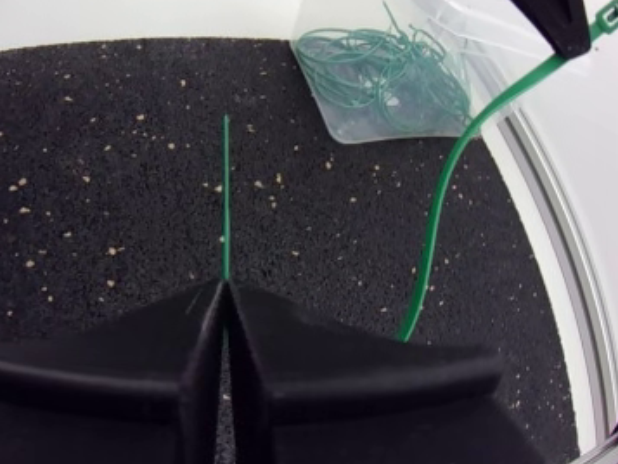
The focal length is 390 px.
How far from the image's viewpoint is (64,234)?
0.223 meters

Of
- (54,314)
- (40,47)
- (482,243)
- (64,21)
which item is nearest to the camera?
(54,314)

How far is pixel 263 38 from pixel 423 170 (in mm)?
211

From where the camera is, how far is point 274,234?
28.9 centimetres

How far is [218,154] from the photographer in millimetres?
294

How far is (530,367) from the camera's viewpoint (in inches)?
13.95

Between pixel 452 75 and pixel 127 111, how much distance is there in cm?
26.9

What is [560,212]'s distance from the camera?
458 millimetres

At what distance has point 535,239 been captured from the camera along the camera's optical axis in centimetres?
45.4

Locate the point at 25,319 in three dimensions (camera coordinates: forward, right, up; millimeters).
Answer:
(193, -170, -61)

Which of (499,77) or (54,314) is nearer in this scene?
(54,314)

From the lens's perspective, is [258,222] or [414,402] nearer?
[414,402]

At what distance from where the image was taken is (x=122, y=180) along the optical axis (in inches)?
9.99

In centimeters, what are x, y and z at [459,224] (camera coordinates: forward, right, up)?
(37.7, 15.2, 0.4)

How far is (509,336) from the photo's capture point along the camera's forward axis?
35.5cm

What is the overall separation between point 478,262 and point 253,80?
280mm

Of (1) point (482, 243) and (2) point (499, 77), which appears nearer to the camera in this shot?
(2) point (499, 77)

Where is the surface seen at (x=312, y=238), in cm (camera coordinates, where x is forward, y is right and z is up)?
(30.1, 0.3, -0.5)

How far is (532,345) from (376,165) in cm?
26.2

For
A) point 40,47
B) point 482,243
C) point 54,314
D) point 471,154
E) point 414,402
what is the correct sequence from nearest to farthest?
point 414,402 < point 54,314 < point 40,47 < point 482,243 < point 471,154

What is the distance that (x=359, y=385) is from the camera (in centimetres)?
4.2

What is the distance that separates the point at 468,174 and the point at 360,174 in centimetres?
15.1

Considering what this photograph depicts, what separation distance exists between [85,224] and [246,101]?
0.570 ft
